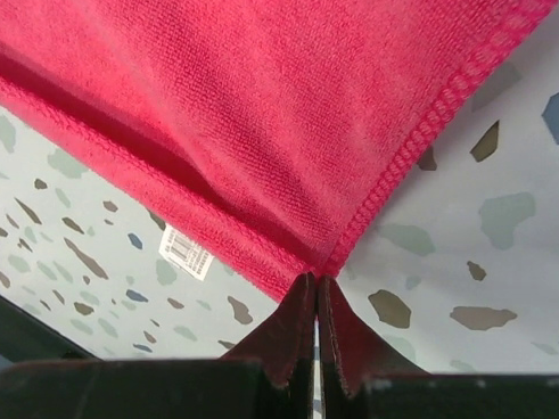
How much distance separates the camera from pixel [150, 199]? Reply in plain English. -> It's 19.5 centimeters away.
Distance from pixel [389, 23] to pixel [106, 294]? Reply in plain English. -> Close to 22.8 centimeters.
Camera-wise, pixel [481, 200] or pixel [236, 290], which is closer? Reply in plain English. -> Pixel [481, 200] is nearer the lens.
